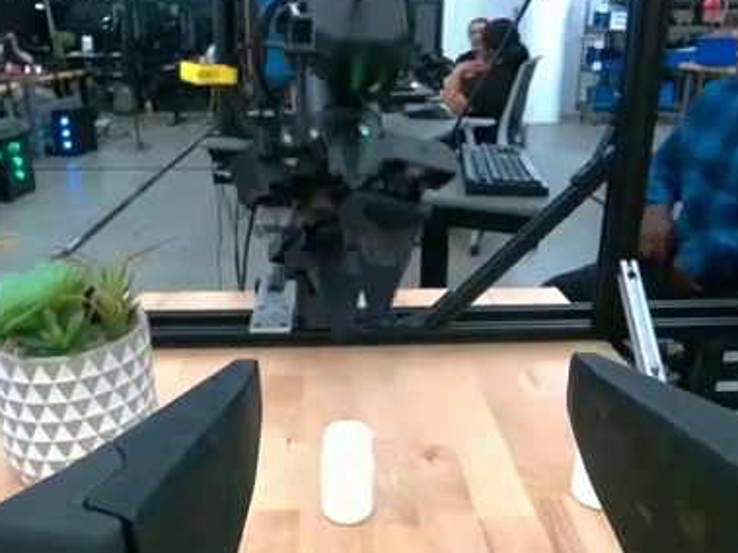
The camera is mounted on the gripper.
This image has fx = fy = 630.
**Question:** How far is point (316,478) from me, looking through this camera (m)?
**Answer:** 0.552 m or so.

**Question:** How far is point (324,41) from me, looking through this camera (m)?
**Answer:** 0.395 m or so.

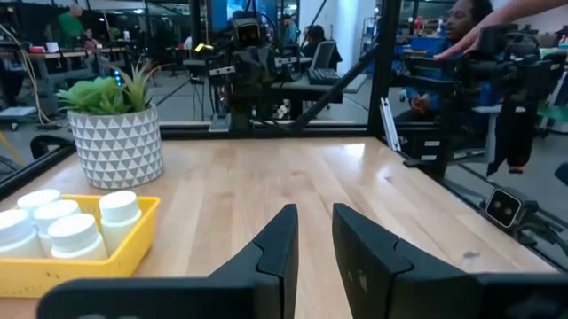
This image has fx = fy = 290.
**Question:** How far is the bottles located at (65,232) from me, looking through this camera (m)?
**Answer:** 0.261 m or so.

**Question:** How far is point (19,237) from me, looking through this camera (m)?
**Answer:** 0.273 m or so.

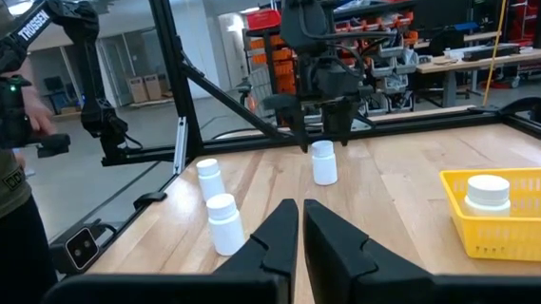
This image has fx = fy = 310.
**Question:** How far is point (516,240) from me, looking through this camera (m)?
**Answer:** 0.300 m or so.

**Question:** How far is point (538,28) from me, looking through this camera (m)?
**Answer:** 2.182 m or so.

